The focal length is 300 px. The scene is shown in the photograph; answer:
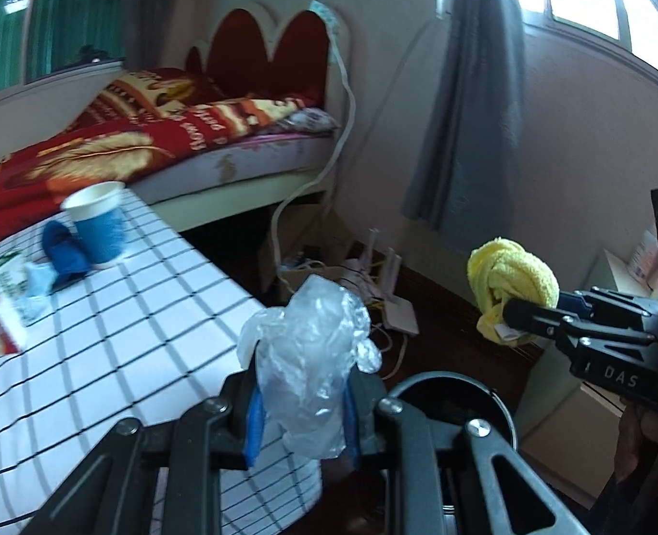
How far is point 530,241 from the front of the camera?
685 mm

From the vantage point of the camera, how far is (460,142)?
1.930 feet

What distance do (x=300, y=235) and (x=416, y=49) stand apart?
77.1 centimetres

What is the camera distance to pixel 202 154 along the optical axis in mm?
633

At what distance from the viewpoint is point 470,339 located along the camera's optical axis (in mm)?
853

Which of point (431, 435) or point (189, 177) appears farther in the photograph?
point (189, 177)

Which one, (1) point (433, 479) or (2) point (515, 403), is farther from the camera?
(2) point (515, 403)

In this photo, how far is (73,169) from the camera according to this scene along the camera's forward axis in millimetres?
403

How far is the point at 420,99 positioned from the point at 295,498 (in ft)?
3.199

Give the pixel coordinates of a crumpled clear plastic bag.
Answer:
(310,361)

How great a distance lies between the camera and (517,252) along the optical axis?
166 millimetres

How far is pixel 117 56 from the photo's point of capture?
3.905 ft

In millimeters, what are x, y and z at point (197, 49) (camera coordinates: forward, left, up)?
(1337, 780, 1390)

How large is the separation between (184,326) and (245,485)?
0.162 m

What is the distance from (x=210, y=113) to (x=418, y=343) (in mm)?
862

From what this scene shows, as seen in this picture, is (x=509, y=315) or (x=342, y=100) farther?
(x=342, y=100)

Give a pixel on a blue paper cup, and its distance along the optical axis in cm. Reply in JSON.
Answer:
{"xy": [98, 227], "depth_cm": 23.3}

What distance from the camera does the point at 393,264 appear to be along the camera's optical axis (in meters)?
0.894

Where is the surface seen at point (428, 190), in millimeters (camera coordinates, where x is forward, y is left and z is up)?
(709, -258, 197)
